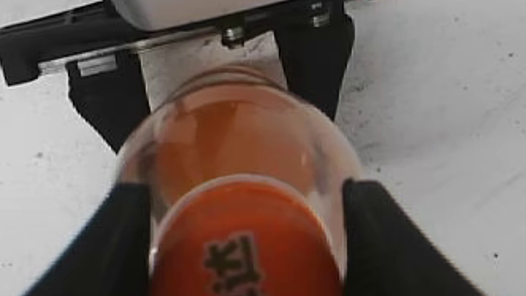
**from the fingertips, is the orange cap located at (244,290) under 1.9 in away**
Yes.

